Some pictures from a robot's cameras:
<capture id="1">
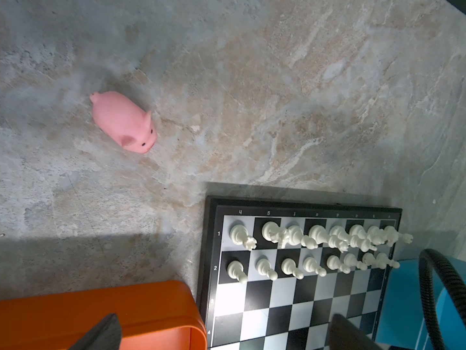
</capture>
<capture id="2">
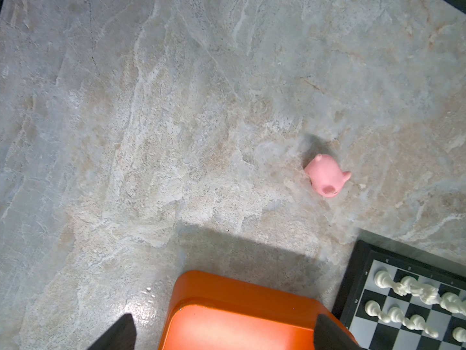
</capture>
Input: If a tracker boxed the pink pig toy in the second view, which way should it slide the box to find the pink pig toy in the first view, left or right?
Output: left
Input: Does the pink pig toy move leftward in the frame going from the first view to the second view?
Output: no
